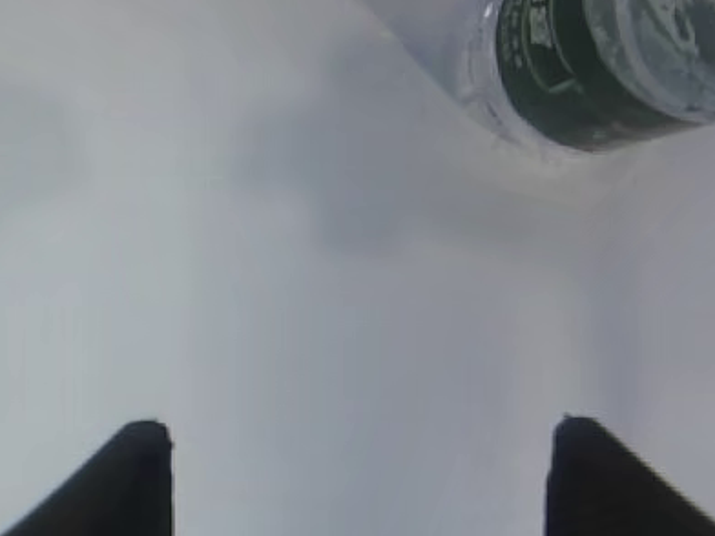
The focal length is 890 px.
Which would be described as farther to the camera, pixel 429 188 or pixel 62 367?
pixel 429 188

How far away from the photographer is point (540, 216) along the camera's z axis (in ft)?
0.942

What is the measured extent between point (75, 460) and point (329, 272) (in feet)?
0.296

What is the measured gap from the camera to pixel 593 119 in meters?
0.228

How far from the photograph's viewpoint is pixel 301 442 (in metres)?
0.270

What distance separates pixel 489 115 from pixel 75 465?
0.521 ft

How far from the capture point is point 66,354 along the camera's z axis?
255mm

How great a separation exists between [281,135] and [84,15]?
6.6 centimetres

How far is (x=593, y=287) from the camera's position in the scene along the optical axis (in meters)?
0.291

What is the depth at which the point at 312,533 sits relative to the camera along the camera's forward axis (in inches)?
10.64

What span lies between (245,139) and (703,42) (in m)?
0.136

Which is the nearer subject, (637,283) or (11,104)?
(11,104)

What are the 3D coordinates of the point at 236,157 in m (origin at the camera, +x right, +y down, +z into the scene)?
(-0.036, -0.033, 0.266)

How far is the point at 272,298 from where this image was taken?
0.268 meters

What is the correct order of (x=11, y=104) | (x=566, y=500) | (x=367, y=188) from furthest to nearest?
(x=367, y=188) → (x=11, y=104) → (x=566, y=500)

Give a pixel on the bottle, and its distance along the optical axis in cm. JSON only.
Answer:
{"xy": [673, 4], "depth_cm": 17.6}

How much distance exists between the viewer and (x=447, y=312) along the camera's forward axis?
28.0 centimetres

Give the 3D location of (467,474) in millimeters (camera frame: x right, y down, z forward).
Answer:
(34, 64, 281)
